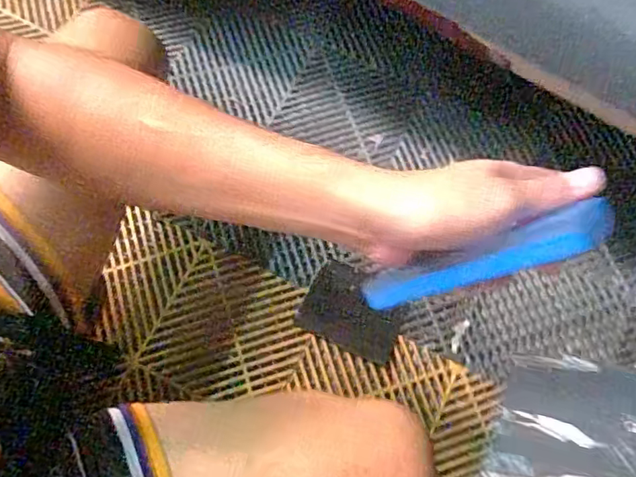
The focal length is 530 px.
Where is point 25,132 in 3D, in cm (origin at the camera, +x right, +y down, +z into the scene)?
(-17.3, -6.3, 31.7)

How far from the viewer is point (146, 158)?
321 millimetres

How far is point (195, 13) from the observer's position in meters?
0.856

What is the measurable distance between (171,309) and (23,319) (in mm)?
294

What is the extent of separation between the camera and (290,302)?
760 mm

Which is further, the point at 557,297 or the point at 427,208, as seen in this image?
the point at 557,297

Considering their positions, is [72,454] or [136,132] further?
[72,454]

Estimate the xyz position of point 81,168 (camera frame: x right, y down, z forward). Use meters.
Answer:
(-0.146, -0.043, 0.329)

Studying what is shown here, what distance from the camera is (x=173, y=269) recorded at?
0.772 meters

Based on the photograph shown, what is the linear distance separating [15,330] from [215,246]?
34.8 cm

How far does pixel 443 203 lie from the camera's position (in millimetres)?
292

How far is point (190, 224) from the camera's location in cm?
78.0

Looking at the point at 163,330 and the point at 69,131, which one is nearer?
the point at 69,131

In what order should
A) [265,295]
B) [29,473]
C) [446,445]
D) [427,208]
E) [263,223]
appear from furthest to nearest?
[265,295]
[446,445]
[29,473]
[263,223]
[427,208]

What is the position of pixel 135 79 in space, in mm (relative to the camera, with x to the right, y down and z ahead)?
(-111, -97, 325)

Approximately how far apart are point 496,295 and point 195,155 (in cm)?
56.6

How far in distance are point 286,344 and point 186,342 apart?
5.42 inches

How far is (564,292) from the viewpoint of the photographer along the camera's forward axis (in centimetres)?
76.3

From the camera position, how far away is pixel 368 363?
729 millimetres

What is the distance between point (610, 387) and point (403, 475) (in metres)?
0.530

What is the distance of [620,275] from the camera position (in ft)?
2.446

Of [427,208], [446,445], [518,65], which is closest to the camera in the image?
[427,208]

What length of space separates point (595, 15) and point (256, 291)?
52.2cm
